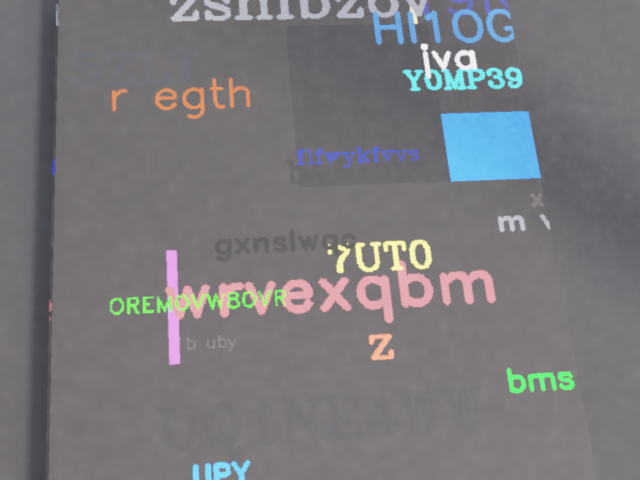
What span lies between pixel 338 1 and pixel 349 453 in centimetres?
15.8

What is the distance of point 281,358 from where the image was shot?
283 mm

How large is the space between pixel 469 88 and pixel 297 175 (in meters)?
0.069

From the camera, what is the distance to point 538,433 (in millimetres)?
281

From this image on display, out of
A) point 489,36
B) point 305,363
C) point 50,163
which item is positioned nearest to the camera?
point 305,363

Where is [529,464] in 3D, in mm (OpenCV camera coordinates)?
(62, 66, 278)

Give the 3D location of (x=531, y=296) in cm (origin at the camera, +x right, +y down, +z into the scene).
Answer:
(6.7, 1.8, 29.8)

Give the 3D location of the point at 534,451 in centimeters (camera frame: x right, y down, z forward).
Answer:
(6.4, 6.3, 27.9)

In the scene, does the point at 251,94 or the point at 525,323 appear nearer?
the point at 525,323

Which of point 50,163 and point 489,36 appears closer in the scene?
point 50,163

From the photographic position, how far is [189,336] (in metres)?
0.283

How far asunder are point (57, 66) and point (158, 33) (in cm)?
3.6

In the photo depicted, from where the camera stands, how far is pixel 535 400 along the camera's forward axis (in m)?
0.285

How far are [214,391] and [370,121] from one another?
0.105 metres

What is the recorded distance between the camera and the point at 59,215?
0.294 m

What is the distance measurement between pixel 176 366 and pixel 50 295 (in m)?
0.045

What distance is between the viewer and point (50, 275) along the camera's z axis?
0.288 metres

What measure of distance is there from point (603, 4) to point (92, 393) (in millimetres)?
233

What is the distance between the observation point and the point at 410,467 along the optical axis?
274 mm

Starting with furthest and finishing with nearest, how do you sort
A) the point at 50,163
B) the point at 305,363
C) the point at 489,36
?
the point at 489,36
the point at 50,163
the point at 305,363

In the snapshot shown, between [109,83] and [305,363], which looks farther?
[109,83]

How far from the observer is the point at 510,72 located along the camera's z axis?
329 mm

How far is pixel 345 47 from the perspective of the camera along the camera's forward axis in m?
0.327
